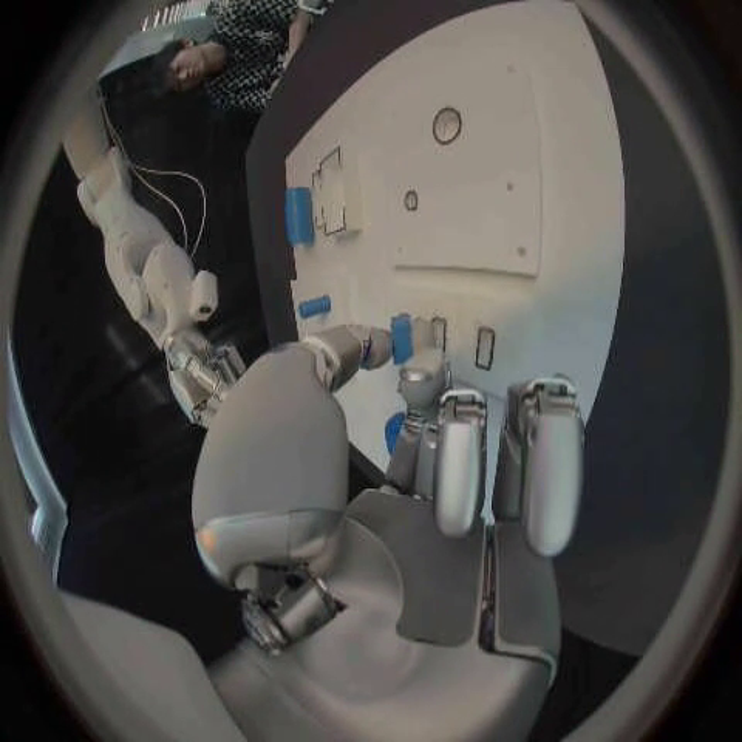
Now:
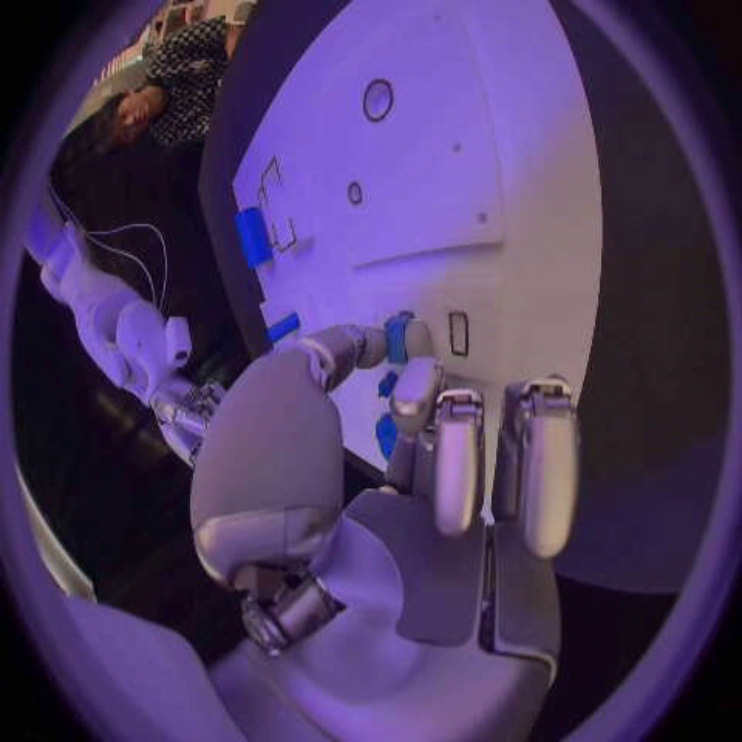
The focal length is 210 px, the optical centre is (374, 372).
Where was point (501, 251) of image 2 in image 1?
[534, 282]
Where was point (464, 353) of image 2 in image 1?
[487, 367]
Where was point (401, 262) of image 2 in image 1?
[442, 272]
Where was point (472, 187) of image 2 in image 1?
[516, 223]
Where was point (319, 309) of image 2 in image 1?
[351, 298]
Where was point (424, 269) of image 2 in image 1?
[462, 284]
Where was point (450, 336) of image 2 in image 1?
[476, 349]
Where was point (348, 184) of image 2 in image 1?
[406, 191]
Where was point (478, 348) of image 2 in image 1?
[500, 365]
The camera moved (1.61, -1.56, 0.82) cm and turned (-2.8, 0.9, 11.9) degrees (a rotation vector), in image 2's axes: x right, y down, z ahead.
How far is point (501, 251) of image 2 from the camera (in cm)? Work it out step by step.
Same point in image 1: (534, 282)
Lens distortion: too large to triangulate
Depth by eye ≈ 9.2 cm
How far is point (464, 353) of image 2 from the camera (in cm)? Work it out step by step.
Same point in image 1: (487, 367)
Lens distortion: too large to triangulate
Depth by eye ≈ 13.0 cm
